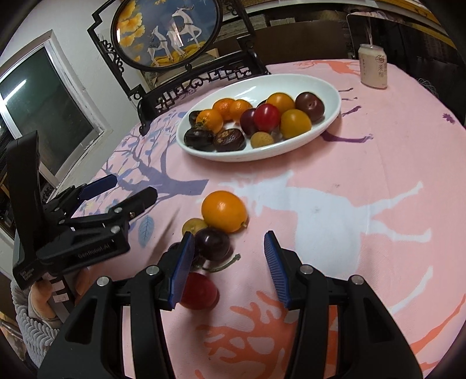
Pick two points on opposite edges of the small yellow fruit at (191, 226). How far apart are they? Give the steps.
Physical span ~ 2.3 cm
Endpoints: (182, 233), (203, 219)
Span in pixels = sqrt((203 - 182)**2 + (233 - 219)**2) = 25 px
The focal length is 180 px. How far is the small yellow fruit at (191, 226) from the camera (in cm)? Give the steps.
Depth = focal length * physical span / span in pixels = 180 * 2.3 / 25 = 16.6 cm
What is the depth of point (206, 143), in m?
0.218
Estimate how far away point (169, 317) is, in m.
0.119
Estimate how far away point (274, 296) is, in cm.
11.0
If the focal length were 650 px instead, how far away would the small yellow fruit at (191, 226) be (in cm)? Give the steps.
Depth = focal length * physical span / span in pixels = 650 * 2.3 / 25 = 59.8 cm
